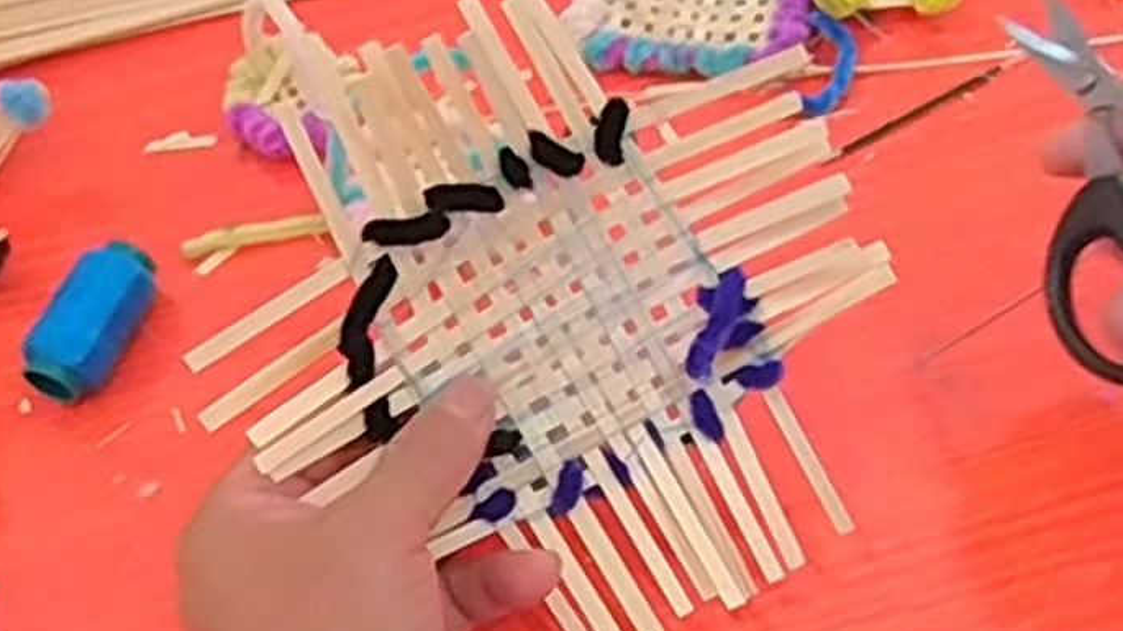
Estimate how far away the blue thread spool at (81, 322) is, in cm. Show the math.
Edges: (140, 248), (43, 394)
Actual size: about 5.8 cm
Size in pixels = sqrt((140 - 43)^2 + (394 - 248)^2) = 175 px
Focal length: about 1200 px
Distance from the camera = focal length * actual size / size in pixels = 1200 * 5.8 / 175 = 39.8 cm
